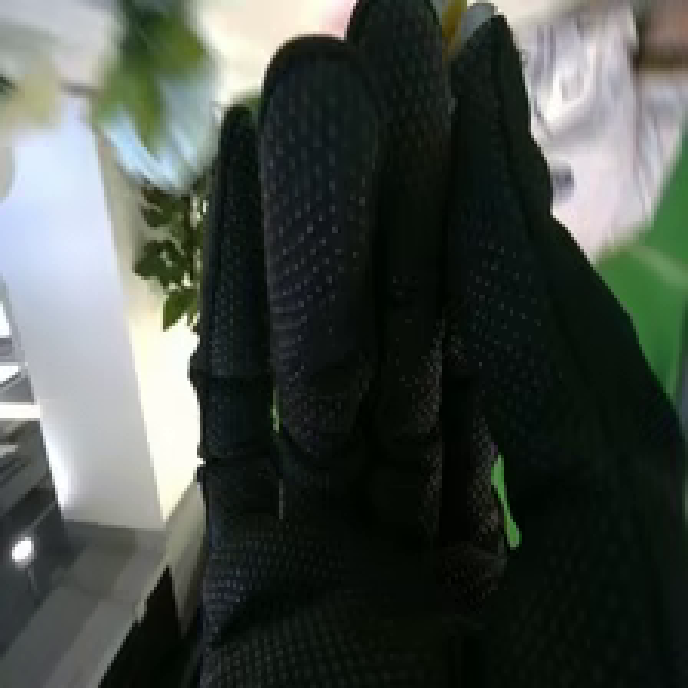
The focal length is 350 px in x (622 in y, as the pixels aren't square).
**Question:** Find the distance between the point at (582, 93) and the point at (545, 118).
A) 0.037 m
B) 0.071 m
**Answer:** B

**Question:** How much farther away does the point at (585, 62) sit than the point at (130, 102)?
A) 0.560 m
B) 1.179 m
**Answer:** A

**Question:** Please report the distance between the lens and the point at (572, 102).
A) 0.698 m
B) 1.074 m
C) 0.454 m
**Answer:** A

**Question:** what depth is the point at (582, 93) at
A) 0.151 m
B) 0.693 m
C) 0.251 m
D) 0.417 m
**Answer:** B

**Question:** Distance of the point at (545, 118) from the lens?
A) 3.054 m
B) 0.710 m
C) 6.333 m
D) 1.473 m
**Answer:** B

